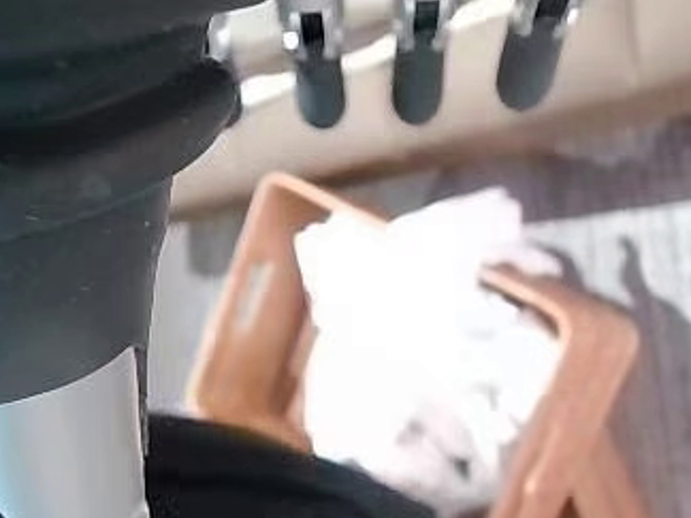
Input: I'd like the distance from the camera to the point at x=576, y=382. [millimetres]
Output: 489 millimetres.
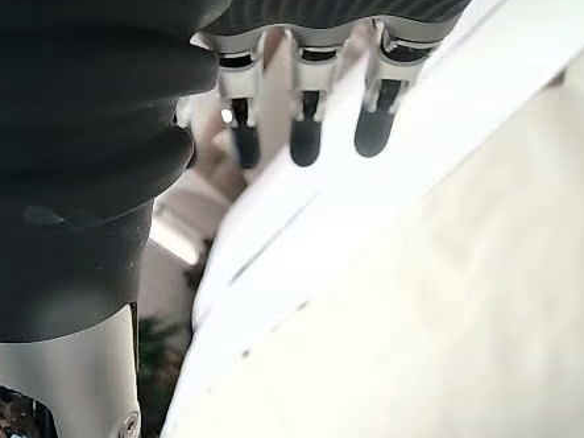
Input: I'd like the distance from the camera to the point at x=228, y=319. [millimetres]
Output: 1032 millimetres.
